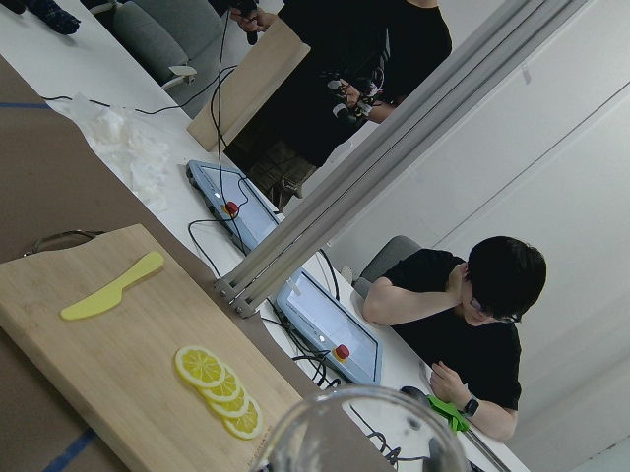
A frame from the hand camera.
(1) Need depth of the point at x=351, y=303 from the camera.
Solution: 1.27 m
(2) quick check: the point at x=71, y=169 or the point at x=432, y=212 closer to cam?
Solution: the point at x=71, y=169
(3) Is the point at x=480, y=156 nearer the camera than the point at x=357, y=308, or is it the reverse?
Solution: the point at x=357, y=308
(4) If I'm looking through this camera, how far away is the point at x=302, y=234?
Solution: 0.60 m
